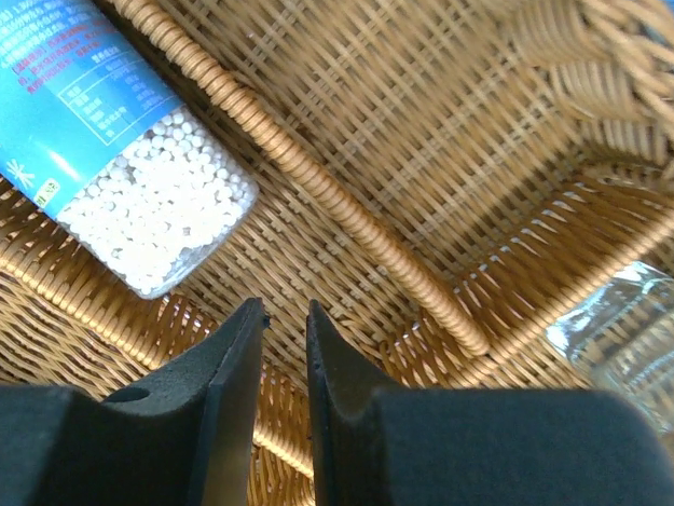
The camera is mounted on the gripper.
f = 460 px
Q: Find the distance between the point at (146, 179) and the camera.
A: 13.5 centimeters
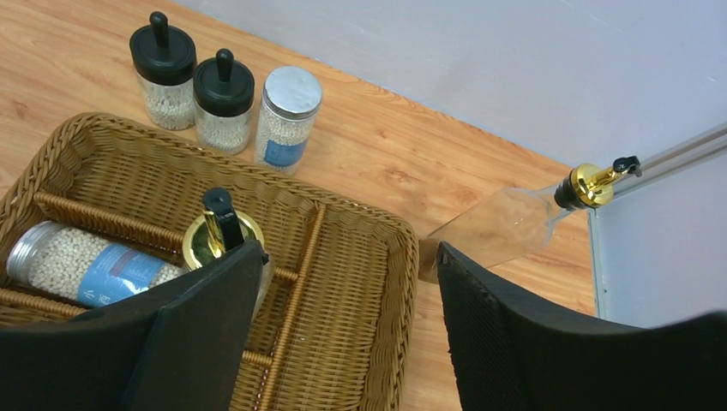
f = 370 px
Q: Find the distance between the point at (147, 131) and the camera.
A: 38.8 centimeters
